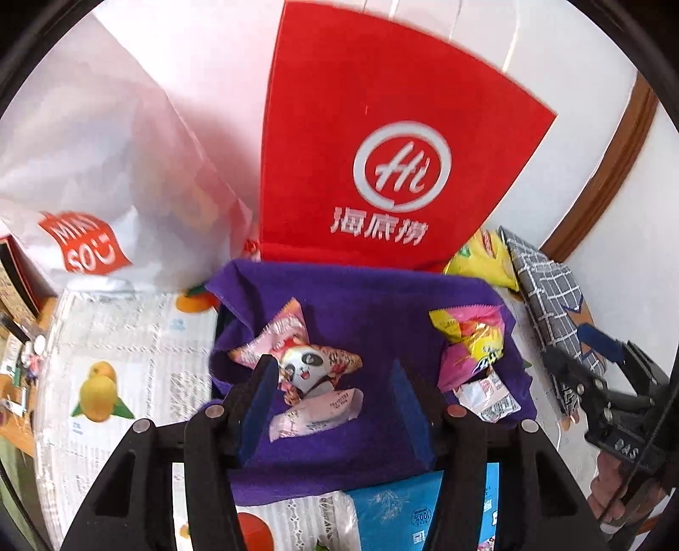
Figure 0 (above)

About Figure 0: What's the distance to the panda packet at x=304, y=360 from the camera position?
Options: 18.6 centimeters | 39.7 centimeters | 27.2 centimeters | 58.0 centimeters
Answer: 18.6 centimeters
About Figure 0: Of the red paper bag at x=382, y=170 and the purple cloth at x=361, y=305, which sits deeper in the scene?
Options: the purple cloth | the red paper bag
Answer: the purple cloth
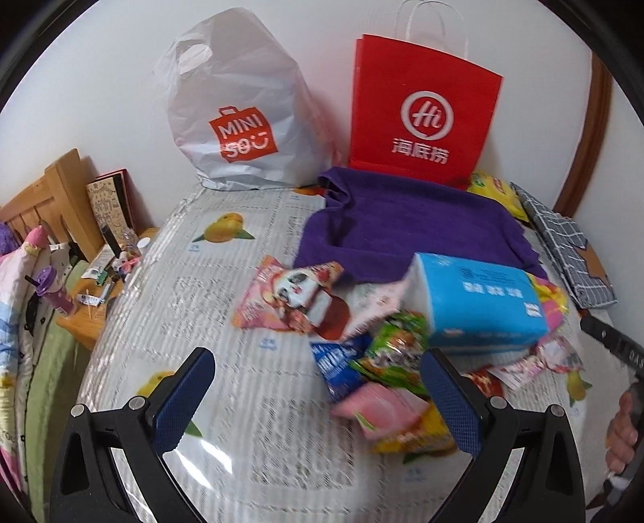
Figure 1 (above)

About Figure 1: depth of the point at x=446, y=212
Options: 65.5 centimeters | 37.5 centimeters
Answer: 37.5 centimeters
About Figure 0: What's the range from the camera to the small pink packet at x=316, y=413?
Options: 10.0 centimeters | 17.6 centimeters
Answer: 17.6 centimeters
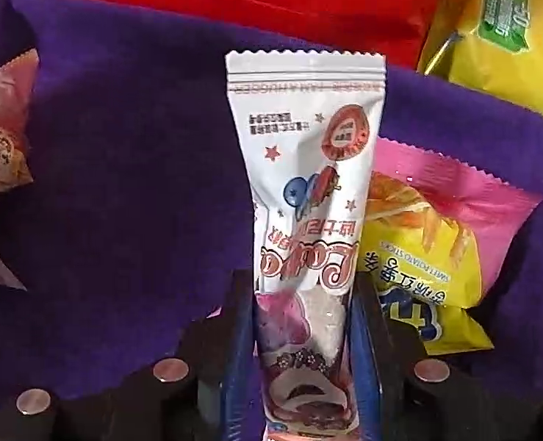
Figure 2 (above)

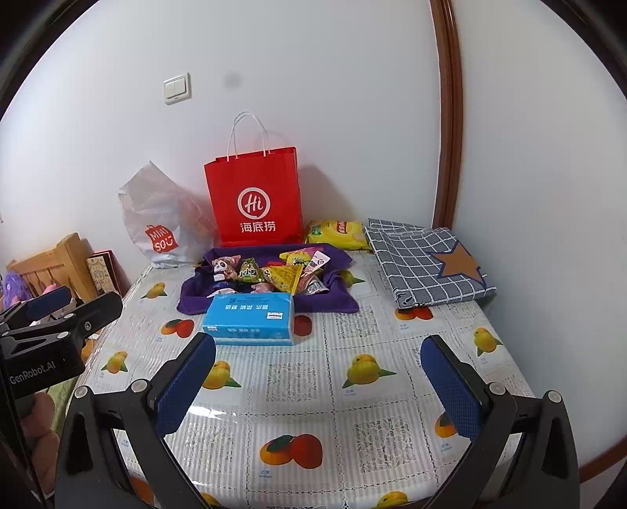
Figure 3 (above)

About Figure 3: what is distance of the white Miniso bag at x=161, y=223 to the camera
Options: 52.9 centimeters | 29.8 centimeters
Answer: 52.9 centimeters
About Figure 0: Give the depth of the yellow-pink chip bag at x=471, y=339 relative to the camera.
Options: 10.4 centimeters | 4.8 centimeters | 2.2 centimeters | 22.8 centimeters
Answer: 22.8 centimeters
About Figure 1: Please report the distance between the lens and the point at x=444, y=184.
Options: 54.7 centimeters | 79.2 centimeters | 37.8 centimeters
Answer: 37.8 centimeters
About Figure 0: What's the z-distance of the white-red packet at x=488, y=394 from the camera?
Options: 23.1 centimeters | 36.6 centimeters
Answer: 23.1 centimeters
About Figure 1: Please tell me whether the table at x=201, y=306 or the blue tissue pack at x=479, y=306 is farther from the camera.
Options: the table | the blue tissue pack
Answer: the table
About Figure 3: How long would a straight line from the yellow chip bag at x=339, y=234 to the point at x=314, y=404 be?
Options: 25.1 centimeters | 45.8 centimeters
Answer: 45.8 centimeters
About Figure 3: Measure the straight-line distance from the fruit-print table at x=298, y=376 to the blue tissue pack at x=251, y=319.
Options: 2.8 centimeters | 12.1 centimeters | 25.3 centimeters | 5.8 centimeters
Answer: 12.1 centimeters
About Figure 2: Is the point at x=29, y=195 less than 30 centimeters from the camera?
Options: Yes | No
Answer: Yes
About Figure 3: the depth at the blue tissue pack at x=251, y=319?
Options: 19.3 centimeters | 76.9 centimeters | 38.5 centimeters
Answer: 38.5 centimeters
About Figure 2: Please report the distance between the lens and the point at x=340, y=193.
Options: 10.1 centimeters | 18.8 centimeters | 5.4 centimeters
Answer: 10.1 centimeters
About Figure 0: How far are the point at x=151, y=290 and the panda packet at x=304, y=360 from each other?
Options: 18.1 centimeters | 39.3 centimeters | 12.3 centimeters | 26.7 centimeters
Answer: 18.1 centimeters
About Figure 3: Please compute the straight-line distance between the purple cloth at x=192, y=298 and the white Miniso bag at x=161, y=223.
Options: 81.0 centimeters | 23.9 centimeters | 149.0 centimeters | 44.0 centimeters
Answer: 23.9 centimeters
